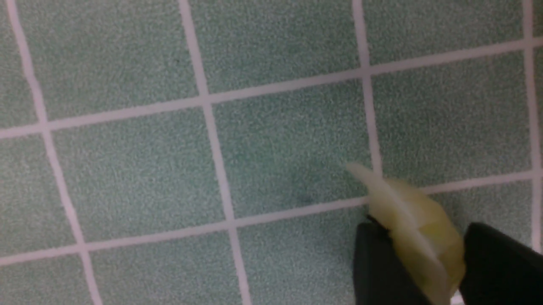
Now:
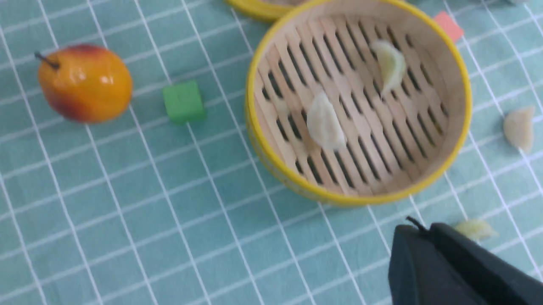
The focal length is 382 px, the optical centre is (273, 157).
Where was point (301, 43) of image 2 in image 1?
out of view
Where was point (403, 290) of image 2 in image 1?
on the gripper
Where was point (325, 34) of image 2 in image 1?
out of view
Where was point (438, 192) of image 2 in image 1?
out of view
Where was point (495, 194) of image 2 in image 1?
out of view
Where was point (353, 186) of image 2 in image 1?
out of view
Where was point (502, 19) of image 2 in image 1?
out of view
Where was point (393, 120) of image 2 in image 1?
out of view
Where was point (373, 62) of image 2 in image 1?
out of view
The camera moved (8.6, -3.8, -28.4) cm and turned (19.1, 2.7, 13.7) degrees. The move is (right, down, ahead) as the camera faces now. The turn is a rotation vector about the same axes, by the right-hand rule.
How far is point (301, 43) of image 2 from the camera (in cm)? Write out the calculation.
Same point in image 1: out of view, so can't triangulate
Depth ≈ 41.4 cm
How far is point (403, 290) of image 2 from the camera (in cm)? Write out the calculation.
Same point in image 1: it moves with the camera, so can't triangulate
Depth ≈ 10.4 cm
